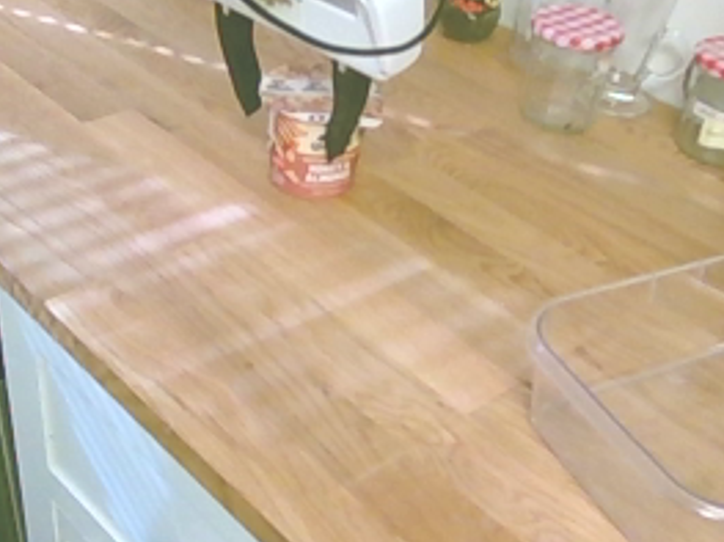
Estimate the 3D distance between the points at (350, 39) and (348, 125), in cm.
8.6
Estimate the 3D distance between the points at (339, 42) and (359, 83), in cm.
4.4
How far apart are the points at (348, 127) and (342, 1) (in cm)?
11.0
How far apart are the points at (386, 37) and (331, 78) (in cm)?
8.0
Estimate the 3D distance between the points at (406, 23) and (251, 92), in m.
0.180
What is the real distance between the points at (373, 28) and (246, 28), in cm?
13.9
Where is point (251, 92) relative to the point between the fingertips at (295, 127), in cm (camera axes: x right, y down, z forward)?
-3.3, -2.7, 0.2
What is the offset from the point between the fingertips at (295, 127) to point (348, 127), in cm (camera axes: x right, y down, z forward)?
4.0, 0.7, -4.3
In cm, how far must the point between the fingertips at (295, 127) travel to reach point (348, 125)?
6.1
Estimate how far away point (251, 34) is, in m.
0.787
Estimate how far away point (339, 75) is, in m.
0.736
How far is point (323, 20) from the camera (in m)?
0.705
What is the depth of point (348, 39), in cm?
70.0
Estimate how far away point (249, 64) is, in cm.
80.2
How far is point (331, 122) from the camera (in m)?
0.770
